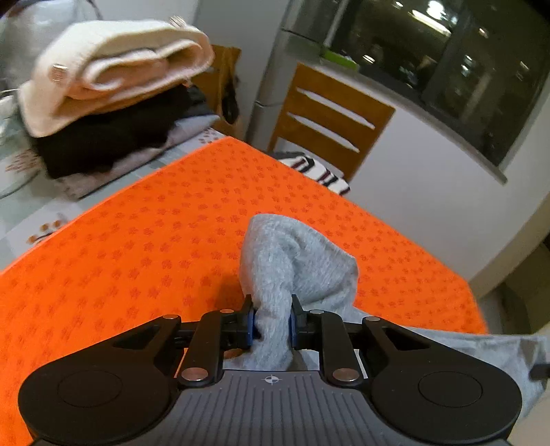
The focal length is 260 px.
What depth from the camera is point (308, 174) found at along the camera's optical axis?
749mm

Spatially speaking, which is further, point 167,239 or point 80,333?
point 167,239

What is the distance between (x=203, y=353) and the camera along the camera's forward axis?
7.0 centimetres

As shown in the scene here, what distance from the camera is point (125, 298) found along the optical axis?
19.9cm

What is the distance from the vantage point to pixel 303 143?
997 millimetres

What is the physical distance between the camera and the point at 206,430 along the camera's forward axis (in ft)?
0.133

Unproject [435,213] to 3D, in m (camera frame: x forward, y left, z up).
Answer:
(1.526, -1.136, 0.179)

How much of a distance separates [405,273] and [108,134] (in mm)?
436

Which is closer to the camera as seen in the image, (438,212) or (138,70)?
(138,70)

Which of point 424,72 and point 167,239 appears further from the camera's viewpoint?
point 424,72

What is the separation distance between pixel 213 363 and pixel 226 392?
13 mm

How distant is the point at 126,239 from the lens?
24.0cm

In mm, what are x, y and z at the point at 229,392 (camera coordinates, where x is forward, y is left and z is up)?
(53, 10, -37)

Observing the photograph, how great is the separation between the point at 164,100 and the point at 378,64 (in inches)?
60.67

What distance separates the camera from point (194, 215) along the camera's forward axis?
0.294 meters

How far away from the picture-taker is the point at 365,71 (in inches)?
50.68

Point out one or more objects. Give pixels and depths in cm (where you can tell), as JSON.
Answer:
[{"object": "striped cloth", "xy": [320, 172], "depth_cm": 77.2}, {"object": "wooden chair", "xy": [330, 120], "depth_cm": 91.2}, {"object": "table", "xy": [113, 247], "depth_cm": 22.8}, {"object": "gray garment", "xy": [296, 264]}]

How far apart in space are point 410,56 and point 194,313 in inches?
69.53
